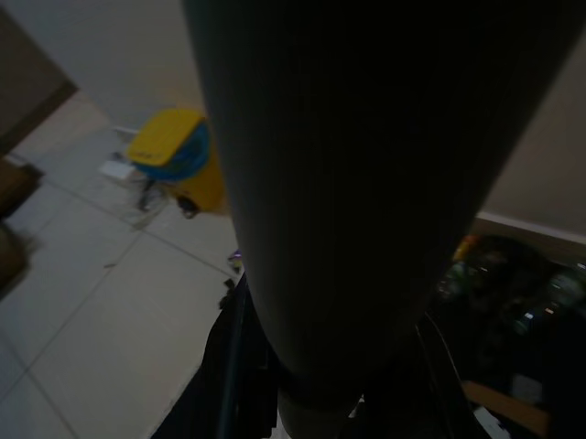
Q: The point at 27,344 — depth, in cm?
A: 88 centimetres
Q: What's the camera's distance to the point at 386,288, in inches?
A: 2 inches
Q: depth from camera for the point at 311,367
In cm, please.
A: 6 centimetres
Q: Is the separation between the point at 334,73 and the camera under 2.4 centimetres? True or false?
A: false
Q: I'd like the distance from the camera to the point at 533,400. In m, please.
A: 0.48 metres
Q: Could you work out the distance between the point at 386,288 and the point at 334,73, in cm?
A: 3 centimetres
